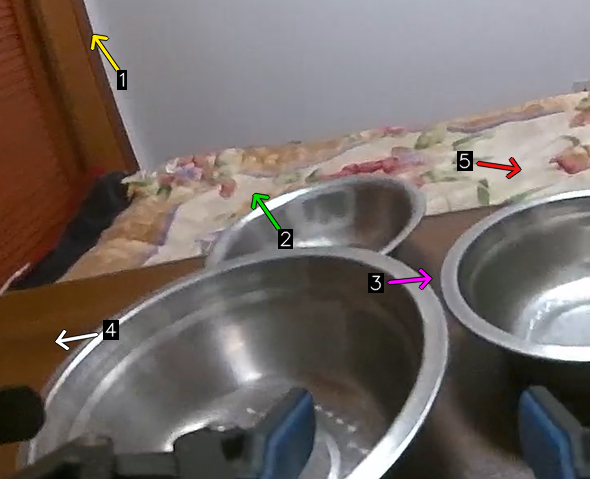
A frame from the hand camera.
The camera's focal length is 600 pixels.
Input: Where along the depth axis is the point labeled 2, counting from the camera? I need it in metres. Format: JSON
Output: {"result_m": 1.38}
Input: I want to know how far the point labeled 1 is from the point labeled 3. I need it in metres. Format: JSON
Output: {"result_m": 2.44}
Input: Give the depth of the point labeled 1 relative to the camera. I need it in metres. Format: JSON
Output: {"result_m": 2.40}
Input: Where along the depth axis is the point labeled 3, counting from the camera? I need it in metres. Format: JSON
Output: {"result_m": 0.34}
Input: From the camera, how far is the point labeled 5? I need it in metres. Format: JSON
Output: {"result_m": 1.09}
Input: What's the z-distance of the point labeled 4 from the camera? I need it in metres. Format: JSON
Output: {"result_m": 0.43}
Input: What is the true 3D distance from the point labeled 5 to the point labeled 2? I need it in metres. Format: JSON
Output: {"result_m": 0.59}
